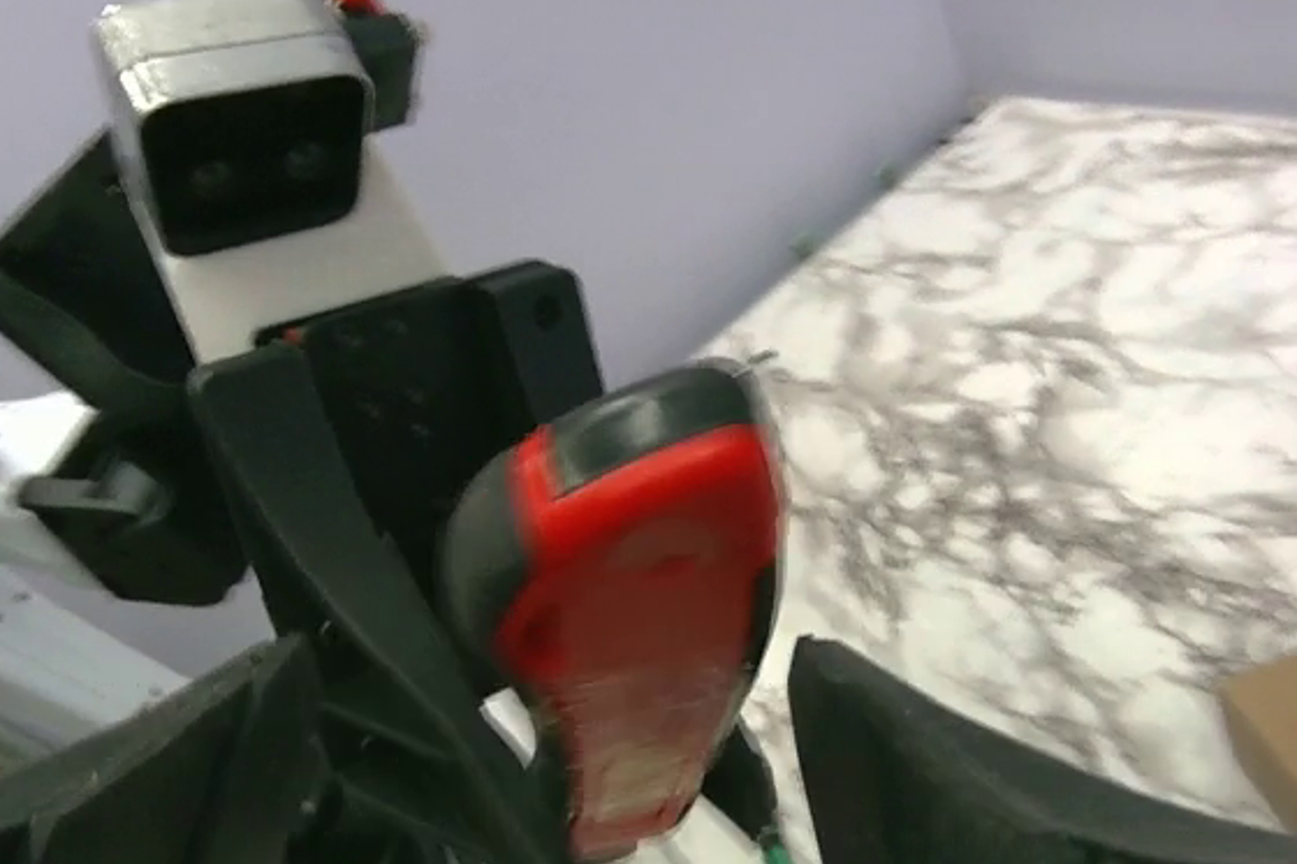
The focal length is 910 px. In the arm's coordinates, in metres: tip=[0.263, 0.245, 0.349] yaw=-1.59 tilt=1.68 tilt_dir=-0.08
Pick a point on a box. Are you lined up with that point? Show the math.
Box: at (1274, 698)
Going straight down, the gripper lands at: (676, 782)
Gap right in the image: about 0.140 m
Gap up in the image: about 0.108 m
Image right, in the arm's axes = (cos(yaw), sin(yaw)) = (cos(-1.59), sin(-1.59)) = (-0.019, -1.000)
Image up, in the arm's axes = (-sin(yaw), cos(yaw)) = (1.000, -0.019)
Move = gap right * image right + gap up * image up = 0.140 * (-0.019, -1.000) + 0.108 * (1.000, -0.019) = (0.105, -0.142) m
New position = tip + move = (0.263, 0.245) + (0.105, -0.142) = (0.368, 0.103) m
Length of the move = sqrt(0.105^2 + (-0.142)^2) = 0.177 m
Lined up (within 0.02 m)? 0.177 >= 0.02, so no
